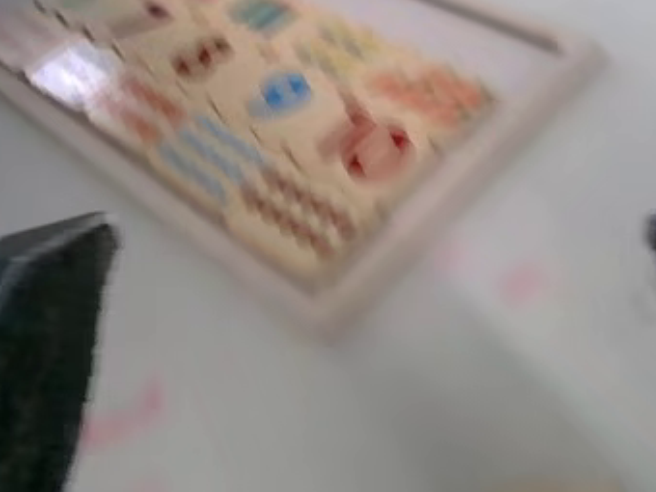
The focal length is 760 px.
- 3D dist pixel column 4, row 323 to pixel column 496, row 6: 21.9cm
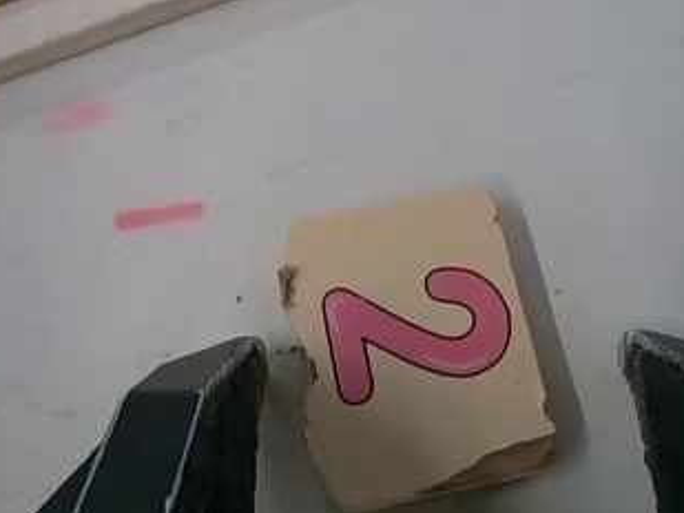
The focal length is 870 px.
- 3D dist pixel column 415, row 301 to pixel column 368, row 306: 0.6cm
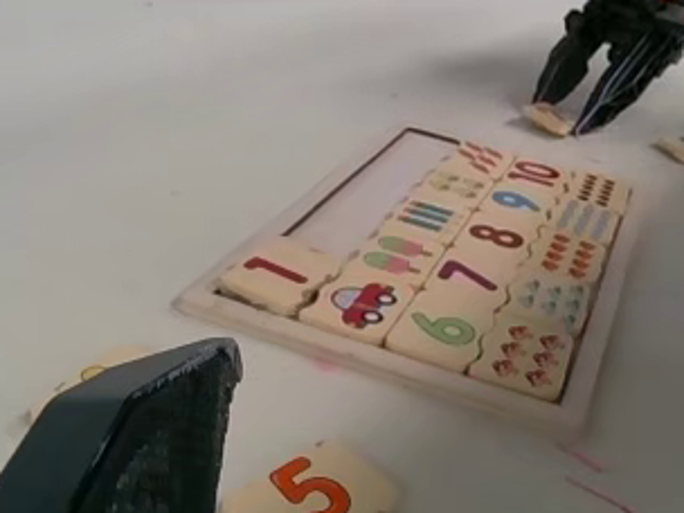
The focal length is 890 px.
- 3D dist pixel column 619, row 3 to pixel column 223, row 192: 25.6cm
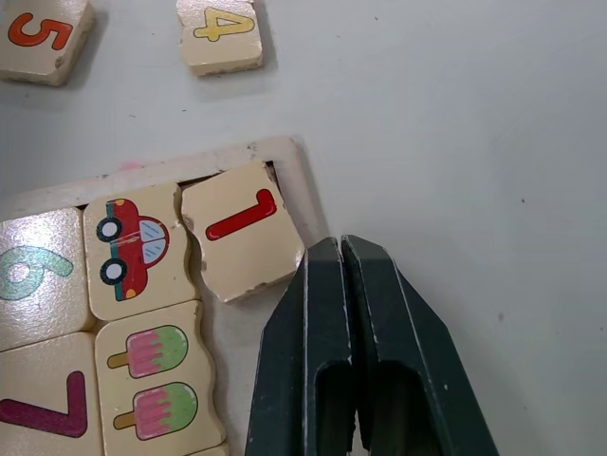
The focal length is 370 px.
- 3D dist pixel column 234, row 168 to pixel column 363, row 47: 6.6cm
